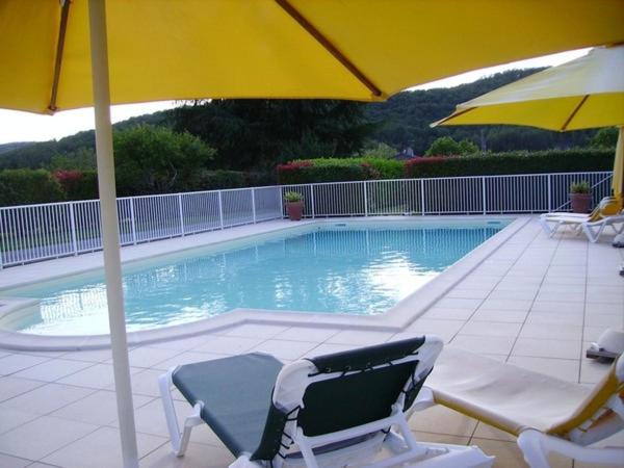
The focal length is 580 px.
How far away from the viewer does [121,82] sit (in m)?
2.92

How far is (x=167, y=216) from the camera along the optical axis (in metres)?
13.3

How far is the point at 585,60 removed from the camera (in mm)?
4227

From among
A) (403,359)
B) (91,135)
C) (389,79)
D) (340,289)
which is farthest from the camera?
(91,135)

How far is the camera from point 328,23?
2375 millimetres

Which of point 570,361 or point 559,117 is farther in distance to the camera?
point 559,117

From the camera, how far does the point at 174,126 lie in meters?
25.9

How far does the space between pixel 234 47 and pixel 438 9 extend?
1.03 m

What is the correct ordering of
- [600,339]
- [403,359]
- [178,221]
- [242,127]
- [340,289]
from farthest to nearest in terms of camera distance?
[242,127] → [178,221] → [340,289] → [600,339] → [403,359]

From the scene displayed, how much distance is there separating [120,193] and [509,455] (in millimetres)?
16243

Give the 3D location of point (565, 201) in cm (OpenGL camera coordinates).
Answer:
(652, 84, -1483)

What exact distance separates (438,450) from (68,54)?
2392 mm

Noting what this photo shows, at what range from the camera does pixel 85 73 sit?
9.45 ft

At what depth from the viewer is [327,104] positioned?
976 inches

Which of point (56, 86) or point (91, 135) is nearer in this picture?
point (56, 86)

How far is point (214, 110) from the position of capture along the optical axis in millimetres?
24766

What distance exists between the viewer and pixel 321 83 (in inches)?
115

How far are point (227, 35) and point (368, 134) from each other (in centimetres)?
2435

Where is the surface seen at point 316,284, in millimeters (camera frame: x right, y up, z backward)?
(70, -754, -8609)

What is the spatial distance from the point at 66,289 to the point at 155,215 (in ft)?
14.1

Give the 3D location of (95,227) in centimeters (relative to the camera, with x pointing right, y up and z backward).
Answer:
(-434, 14, -1152)

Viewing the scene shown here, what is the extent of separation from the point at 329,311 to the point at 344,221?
29.6ft

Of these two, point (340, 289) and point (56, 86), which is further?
point (340, 289)
